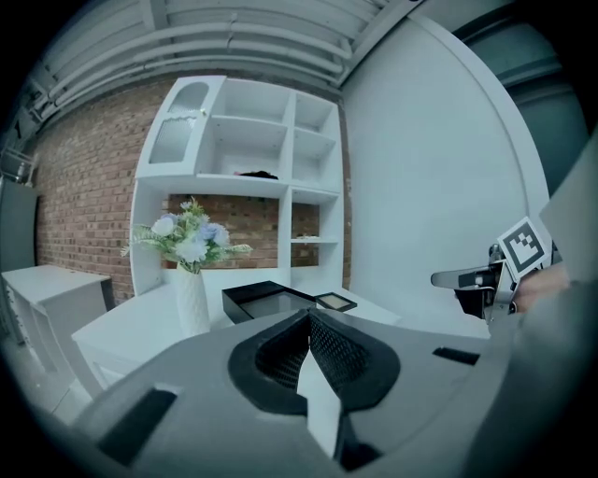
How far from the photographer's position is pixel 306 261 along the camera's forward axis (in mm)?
941

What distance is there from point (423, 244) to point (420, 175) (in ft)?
1.149

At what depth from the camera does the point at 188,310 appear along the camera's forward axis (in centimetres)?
23.7

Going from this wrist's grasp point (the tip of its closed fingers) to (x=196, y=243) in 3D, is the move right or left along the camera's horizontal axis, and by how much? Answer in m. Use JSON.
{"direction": "left", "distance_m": 0.211}

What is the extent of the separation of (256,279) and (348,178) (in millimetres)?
1000

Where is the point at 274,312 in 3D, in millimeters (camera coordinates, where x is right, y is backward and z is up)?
(-74, -345, -194)

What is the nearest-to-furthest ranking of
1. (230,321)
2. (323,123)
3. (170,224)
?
(170,224), (230,321), (323,123)

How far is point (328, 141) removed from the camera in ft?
2.278

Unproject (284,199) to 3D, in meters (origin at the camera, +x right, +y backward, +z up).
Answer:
(-0.086, -0.669, 0.194)

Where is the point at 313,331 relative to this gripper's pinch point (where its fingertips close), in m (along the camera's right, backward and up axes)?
(0.000, 0.016, -0.016)

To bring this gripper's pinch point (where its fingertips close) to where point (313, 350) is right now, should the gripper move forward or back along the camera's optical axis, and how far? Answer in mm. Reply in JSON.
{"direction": "back", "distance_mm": 18}

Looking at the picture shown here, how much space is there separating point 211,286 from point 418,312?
1037 millimetres

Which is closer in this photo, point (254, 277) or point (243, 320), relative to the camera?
point (243, 320)

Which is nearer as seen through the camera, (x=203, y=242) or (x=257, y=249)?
(x=203, y=242)

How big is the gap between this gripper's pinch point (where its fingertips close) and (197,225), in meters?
0.283

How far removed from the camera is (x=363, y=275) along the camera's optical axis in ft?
3.121

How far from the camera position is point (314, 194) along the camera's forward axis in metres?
0.685

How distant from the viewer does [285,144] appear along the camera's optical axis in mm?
631

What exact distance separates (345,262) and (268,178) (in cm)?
81.5

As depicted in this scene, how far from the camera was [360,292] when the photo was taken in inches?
37.93

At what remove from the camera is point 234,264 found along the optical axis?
0.792 m

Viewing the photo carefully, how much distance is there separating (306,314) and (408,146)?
954 millimetres

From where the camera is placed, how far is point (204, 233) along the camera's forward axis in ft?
0.823

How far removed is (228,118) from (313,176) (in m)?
0.592

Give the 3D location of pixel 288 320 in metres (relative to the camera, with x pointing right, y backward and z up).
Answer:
(-0.010, -0.089, -0.056)

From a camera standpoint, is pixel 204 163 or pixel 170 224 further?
pixel 204 163

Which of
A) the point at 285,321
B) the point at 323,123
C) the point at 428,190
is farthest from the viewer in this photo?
the point at 323,123
